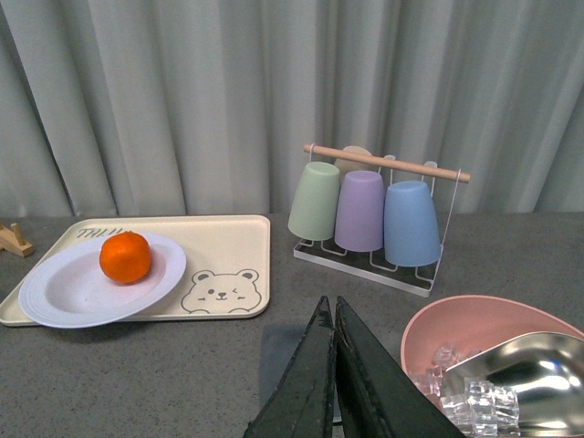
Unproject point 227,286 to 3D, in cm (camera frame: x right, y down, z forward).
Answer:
(-10.1, 9.7, 56.4)

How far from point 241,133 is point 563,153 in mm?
652

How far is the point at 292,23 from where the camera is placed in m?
0.605

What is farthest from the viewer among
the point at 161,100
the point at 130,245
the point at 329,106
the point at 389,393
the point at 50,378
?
the point at 329,106

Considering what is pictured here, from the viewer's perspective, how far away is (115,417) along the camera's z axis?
1.252 ft

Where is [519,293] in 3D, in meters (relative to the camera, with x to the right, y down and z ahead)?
(0.350, 0.108, 0.556)

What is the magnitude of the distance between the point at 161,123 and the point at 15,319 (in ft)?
1.261

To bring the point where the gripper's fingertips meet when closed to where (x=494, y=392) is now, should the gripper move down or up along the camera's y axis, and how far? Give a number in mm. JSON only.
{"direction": "down", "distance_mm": 139}

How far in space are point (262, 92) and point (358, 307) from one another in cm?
41.7

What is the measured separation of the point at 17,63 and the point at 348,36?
1.859 feet

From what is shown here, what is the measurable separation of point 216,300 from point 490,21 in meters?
0.654

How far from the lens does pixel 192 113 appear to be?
0.658 metres

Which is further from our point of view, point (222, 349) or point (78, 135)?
point (78, 135)

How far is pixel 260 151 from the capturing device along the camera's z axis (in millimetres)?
716

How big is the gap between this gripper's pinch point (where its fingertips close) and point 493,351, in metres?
0.340

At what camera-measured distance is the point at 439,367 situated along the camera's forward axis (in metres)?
0.386

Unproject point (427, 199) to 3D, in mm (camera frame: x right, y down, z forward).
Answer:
(183, -33, 493)

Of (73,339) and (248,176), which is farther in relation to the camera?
(248,176)

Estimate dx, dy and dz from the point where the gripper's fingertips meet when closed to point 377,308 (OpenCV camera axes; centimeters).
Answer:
(11.5, 10.1, 42.5)

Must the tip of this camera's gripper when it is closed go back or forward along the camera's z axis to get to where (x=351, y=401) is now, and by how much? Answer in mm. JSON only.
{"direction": "back", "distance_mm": 24}

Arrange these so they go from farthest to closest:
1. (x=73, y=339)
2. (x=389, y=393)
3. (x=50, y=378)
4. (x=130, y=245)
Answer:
(x=130, y=245), (x=73, y=339), (x=50, y=378), (x=389, y=393)

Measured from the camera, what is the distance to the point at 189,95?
2.109 feet

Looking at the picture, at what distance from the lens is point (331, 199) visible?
1.806ft

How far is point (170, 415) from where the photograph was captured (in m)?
0.383

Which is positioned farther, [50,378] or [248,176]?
[248,176]

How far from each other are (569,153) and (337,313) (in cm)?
86.1

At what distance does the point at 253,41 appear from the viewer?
2.021 feet
